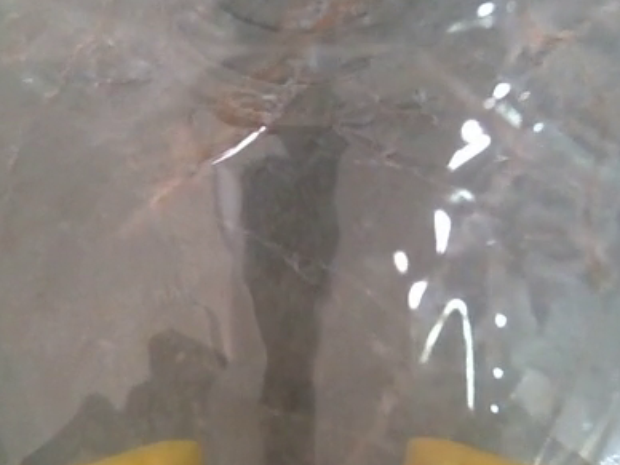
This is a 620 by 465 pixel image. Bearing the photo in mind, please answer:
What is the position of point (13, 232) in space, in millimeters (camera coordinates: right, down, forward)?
(-47, 0, 99)

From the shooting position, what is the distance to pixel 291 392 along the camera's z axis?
3.94 inches

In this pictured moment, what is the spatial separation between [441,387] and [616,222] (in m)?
0.036

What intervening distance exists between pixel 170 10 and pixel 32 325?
0.179 feet

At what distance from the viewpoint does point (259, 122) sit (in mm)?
95

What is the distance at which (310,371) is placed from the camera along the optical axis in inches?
3.92

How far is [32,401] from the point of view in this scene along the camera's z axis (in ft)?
0.335

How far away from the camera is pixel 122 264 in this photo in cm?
9.9

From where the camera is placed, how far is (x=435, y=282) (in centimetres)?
9.7

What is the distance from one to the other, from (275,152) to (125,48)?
2.8 centimetres

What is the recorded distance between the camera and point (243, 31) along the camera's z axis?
9.3 centimetres

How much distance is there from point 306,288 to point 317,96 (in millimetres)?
29

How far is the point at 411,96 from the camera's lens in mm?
94

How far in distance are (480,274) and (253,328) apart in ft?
0.118

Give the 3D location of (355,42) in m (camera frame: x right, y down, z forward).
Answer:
(0.007, -0.028, 0.093)

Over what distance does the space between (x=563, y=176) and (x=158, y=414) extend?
2.89 inches

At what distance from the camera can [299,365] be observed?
0.100 metres

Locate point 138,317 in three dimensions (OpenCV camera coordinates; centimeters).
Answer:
(-2.7, 1.4, 10.0)
